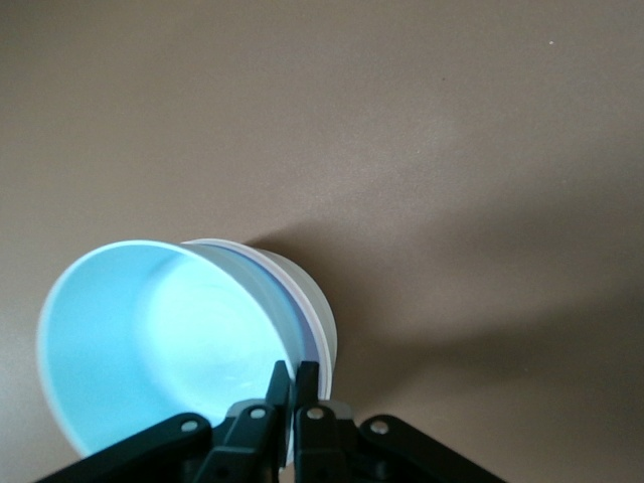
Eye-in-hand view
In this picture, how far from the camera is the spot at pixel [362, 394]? It's about 22 centimetres away.
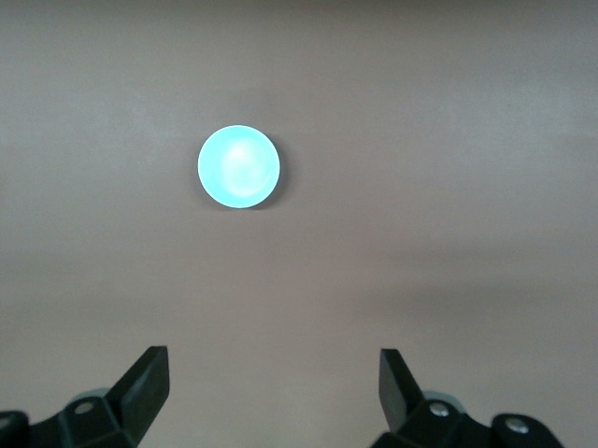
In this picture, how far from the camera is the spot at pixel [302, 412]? It's about 63 centimetres away.
